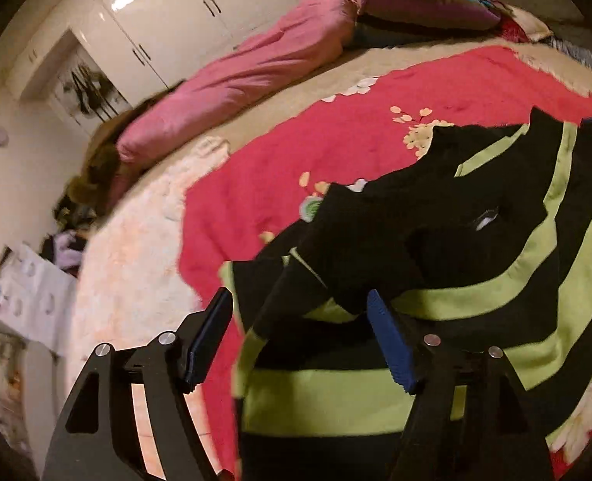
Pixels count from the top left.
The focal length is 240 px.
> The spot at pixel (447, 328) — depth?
5 inches.
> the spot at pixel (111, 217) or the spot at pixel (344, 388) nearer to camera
The spot at pixel (344, 388).
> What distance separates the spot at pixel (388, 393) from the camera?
4 inches.
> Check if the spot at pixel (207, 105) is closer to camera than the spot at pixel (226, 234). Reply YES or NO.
NO.
